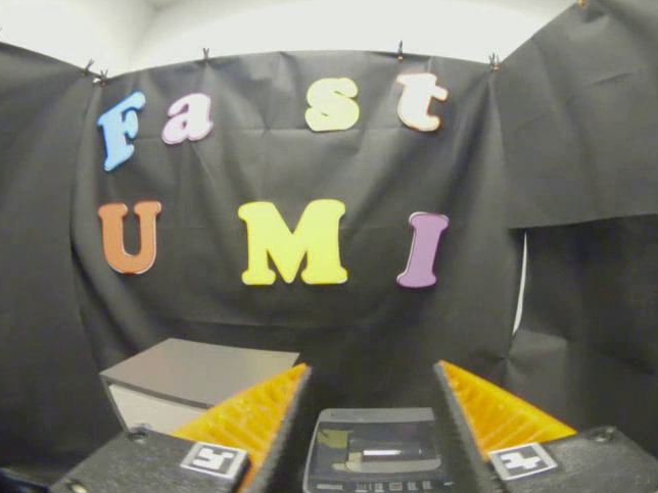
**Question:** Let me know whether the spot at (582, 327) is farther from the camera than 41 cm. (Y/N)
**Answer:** Y

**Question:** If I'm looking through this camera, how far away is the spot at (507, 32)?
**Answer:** approximately 89.1 cm

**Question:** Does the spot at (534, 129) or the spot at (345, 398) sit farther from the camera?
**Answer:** the spot at (345, 398)

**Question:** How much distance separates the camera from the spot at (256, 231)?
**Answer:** approximately 100.6 cm

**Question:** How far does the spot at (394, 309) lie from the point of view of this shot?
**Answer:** approximately 103.0 cm

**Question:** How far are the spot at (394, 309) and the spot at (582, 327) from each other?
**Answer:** approximately 59.8 cm

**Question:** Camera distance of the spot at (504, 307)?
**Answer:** approximately 95.9 cm

